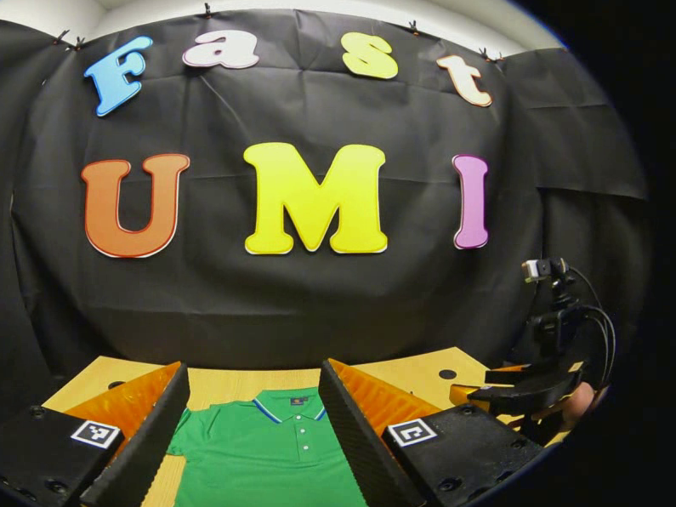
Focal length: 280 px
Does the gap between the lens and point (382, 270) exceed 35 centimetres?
yes
